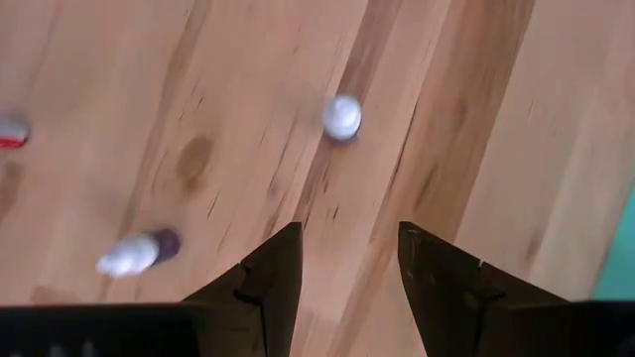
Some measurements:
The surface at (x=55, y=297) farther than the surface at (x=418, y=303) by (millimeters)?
102 mm.

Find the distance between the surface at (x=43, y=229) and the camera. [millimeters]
191 mm.

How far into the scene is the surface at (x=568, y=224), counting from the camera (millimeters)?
173 mm.

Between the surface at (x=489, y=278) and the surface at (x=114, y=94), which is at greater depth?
The surface at (x=114, y=94).

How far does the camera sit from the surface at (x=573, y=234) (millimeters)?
172 mm.

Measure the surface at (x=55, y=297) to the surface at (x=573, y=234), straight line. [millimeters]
299 mm.

